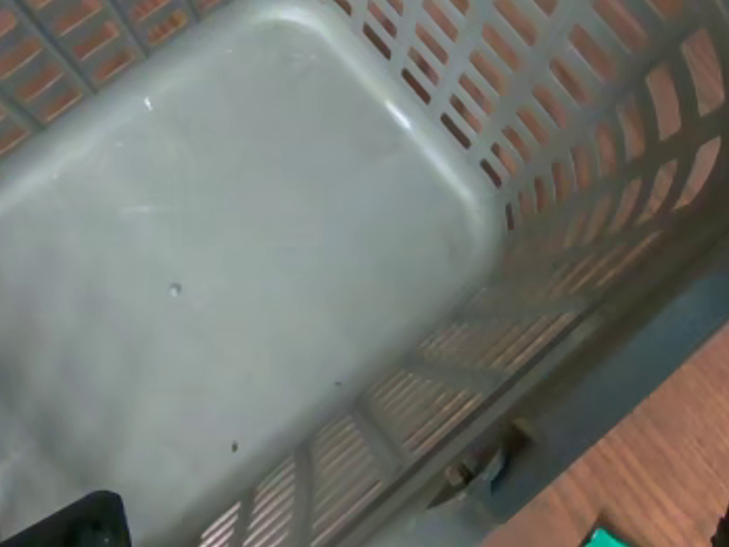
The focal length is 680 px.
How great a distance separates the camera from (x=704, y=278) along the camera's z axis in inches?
6.46

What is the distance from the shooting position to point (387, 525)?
0.504 ft

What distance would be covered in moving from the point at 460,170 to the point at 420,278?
0.245 ft

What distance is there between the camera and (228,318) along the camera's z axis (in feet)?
1.354

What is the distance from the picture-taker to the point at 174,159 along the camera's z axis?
425 millimetres

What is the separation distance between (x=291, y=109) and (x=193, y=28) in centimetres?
7.5

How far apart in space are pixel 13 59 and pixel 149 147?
88 millimetres

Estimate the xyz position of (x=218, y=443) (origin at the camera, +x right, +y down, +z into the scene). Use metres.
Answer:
(-0.084, 0.099, 0.401)

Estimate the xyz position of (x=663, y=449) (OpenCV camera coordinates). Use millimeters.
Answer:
(193, 114, 420)

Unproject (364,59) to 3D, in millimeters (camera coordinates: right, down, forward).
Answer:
(1, -138, 441)

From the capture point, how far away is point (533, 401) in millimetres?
157

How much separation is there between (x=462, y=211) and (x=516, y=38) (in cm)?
12.7

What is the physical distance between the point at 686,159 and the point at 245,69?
0.940 feet

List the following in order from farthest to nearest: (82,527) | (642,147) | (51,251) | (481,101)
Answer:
(51,251), (481,101), (642,147), (82,527)

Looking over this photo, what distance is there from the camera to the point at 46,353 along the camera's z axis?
15.96 inches

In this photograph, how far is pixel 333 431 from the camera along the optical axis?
0.366m

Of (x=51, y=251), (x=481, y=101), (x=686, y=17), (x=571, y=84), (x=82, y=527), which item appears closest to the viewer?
(x=82, y=527)

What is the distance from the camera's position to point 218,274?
41.7 cm

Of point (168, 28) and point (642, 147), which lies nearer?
point (642, 147)

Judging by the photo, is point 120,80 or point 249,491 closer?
point 249,491

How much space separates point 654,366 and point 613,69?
181mm

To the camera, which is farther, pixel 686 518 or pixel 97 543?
pixel 686 518

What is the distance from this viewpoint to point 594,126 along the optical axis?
1.056ft
